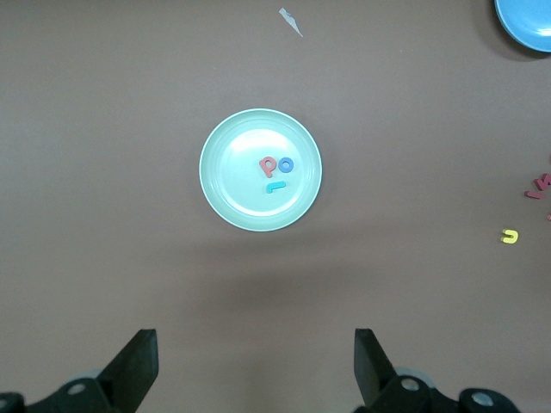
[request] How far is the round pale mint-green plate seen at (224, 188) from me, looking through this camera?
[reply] Approximately 558 millimeters.
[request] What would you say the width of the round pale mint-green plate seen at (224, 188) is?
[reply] Approximately 199 millimeters.
